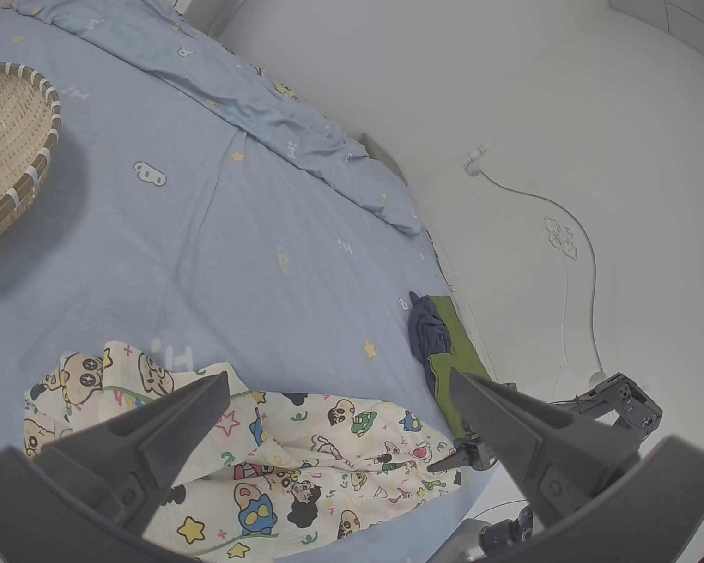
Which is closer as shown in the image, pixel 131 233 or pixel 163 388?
pixel 163 388

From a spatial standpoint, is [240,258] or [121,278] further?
[240,258]

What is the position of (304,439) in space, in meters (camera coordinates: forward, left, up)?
(0.253, 0.054, -0.187)

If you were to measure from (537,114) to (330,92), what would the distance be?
1.255m

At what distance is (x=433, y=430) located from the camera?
0.421 meters

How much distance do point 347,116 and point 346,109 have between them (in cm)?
5.1

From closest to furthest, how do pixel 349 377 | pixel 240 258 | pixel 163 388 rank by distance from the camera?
pixel 163 388
pixel 240 258
pixel 349 377

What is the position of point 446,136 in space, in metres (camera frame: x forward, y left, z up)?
(1.401, -0.663, 0.975)

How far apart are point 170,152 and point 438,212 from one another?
1305mm

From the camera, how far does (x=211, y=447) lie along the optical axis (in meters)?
0.160

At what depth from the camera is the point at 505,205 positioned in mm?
1023

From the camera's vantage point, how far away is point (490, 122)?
46.11 inches

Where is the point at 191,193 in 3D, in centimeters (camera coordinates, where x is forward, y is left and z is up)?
(29.4, 23.8, 12.6)

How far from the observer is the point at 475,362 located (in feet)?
2.780

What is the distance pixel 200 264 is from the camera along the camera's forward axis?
0.267m

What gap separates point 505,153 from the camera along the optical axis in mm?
1073

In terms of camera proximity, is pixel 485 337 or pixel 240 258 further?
pixel 485 337

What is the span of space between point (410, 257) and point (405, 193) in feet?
1.076

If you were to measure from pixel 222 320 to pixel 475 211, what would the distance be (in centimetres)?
125.0

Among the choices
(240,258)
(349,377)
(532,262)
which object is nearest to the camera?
(240,258)

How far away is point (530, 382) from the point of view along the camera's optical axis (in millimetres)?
784

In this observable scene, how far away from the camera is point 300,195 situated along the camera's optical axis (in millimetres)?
512

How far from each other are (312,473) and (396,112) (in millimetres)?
1852
